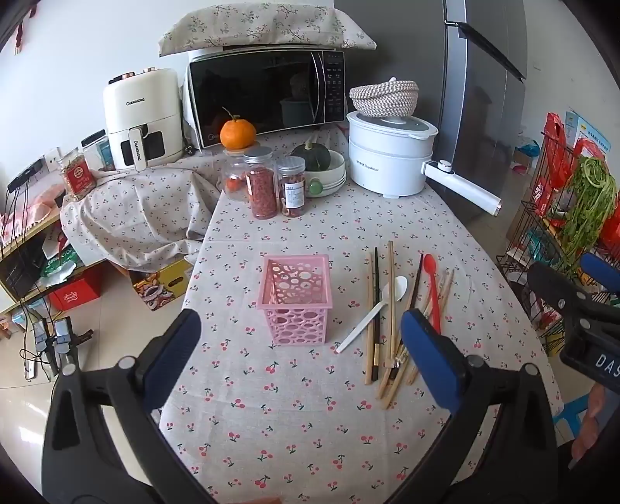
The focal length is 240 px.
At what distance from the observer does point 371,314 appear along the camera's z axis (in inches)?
12.47

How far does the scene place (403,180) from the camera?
1.691 ft

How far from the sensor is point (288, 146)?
709mm

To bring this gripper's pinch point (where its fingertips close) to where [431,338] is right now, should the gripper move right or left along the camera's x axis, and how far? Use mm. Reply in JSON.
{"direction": "right", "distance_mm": 53}

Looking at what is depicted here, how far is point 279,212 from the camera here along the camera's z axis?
52.8cm

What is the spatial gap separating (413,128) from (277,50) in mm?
400

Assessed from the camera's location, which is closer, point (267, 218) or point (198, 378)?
point (198, 378)

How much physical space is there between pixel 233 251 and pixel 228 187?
0.20 meters

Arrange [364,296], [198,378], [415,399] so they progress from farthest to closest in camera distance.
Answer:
[364,296] > [198,378] > [415,399]

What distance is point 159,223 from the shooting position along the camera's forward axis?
0.61 m

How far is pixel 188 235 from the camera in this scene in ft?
2.21

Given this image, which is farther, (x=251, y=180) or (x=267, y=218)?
(x=267, y=218)

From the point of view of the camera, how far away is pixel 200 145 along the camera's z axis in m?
0.56

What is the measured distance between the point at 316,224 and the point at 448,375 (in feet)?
1.44

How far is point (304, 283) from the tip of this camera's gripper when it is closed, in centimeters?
18.2

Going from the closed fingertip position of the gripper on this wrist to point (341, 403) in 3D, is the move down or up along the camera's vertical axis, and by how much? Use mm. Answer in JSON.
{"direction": "down", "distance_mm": 154}

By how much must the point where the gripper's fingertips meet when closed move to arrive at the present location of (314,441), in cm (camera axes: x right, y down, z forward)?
(1.7, 18.5, 6.8)

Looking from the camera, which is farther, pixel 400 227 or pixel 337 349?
pixel 400 227

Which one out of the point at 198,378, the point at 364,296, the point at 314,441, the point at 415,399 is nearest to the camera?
the point at 314,441

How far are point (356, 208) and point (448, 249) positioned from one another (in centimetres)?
22.7

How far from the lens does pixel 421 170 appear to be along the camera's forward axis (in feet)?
1.62

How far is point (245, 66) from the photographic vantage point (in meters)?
0.47

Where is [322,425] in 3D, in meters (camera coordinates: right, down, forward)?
(0.027, 0.208, 0.214)

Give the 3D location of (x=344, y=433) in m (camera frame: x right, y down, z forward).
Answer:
(0.051, 0.215, 0.204)

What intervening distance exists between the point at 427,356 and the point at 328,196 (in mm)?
518

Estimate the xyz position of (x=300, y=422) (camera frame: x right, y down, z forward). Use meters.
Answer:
(0.002, 0.205, 0.218)

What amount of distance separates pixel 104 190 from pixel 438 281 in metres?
0.84
